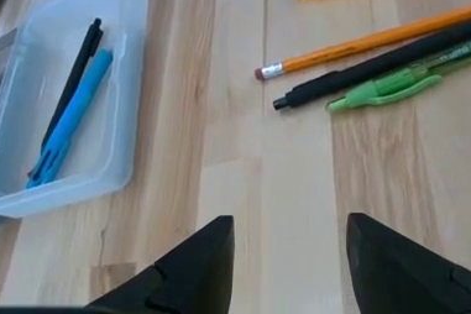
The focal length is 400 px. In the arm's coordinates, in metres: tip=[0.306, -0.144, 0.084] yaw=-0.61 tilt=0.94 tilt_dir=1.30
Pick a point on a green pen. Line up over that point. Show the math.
Green pen: pixel (386, 90)
Where the gripper would land: (363, 299)
Gap right in the picture ≈ 0.028 m
Gap up in the picture ≈ 0.105 m
Picture right, in the arm's axes = (cos(yaw), sin(yaw)) = (cos(-0.61), sin(-0.61)) = (0.820, -0.573)
Picture up, in the arm's axes = (-sin(yaw), cos(yaw)) = (0.573, 0.820)
Move = gap right × picture right + gap up × picture up = 0.028 × (0.820, -0.573) + 0.105 × (0.573, 0.820) = (0.083, 0.070) m
New position = tip + move = (0.306, -0.144) + (0.083, 0.070) = (0.389, -0.074) m
Length of the move = √(0.083² + 0.070²) = 0.109 m
Lined up before the move (within 0.02 m)? 0.109 ≥ 0.02, so no
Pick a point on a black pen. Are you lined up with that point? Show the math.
Black pen: pixel (336, 80)
Where the gripper would land: (363, 299)
Gap right in the picture ≈ 0.003 m
Gap up in the picture ≈ 0.120 m
Picture right, in the arm's axes = (cos(yaw), sin(yaw)) = (cos(-0.61), sin(-0.61)) = (0.820, -0.573)
Picture up, in the arm's axes = (-sin(yaw), cos(yaw)) = (0.573, 0.820)
Move = gap right × picture right + gap up × picture up = 0.003 × (0.820, -0.573) + 0.120 × (0.573, 0.820) = (0.071, 0.097) m
New position = tip + move = (0.306, -0.144) + (0.071, 0.097) = (0.377, -0.047) m
Length of the move = √(0.071² + 0.097²) = 0.120 m
Lined up (within 0.02 m)? 0.120 ≥ 0.02, so no
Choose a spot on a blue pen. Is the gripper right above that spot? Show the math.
Blue pen: pixel (57, 147)
Where the gripper would land: (363, 299)
Gap right in the picture ≈ -0.222 m
Gap up in the picture ≈ 0.131 m
Picture right, in the arm's axes = (cos(yaw), sin(yaw)) = (cos(-0.61), sin(-0.61)) = (0.820, -0.573)
Picture up, in the arm's axes = (-sin(yaw), cos(yaw)) = (0.573, 0.820)
Move = gap right × picture right + gap up × picture up = -0.222 × (0.820, -0.573) + 0.131 × (0.573, 0.820) = (-0.107, 0.235) m
New position = tip + move = (0.306, -0.144) + (-0.107, 0.235) = (0.199, 0.091) m
Length of the move = √((-0.107)² + 0.235²) = 0.258 m
Lined up (within 0.02 m)? 0.258 ≥ 0.02, so no
